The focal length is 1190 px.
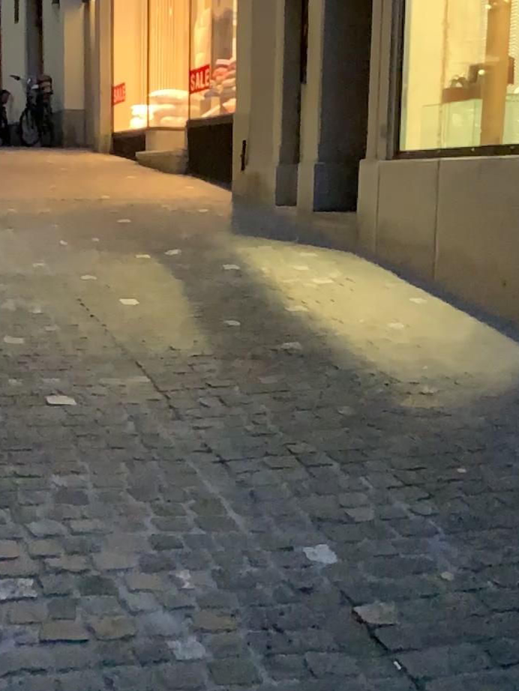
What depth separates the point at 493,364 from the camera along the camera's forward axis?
498 centimetres

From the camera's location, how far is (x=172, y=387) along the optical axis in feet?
14.8

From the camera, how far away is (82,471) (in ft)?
11.6

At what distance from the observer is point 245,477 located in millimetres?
3629

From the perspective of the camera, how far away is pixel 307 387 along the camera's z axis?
4576mm

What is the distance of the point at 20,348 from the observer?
489 centimetres

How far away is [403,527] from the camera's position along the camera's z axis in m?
3.34

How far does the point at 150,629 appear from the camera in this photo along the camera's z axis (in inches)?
105

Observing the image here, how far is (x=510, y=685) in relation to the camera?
2.57 metres
